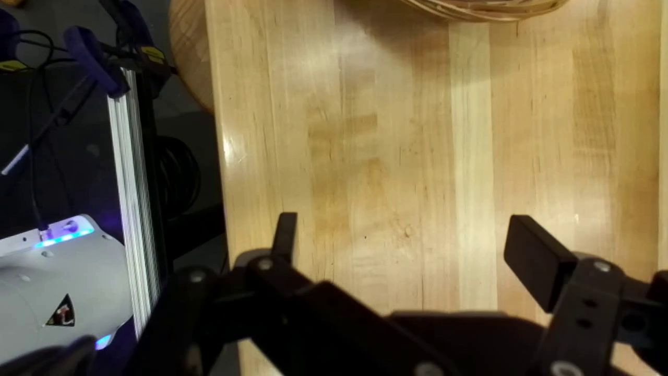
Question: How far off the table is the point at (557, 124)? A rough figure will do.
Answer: 0 cm

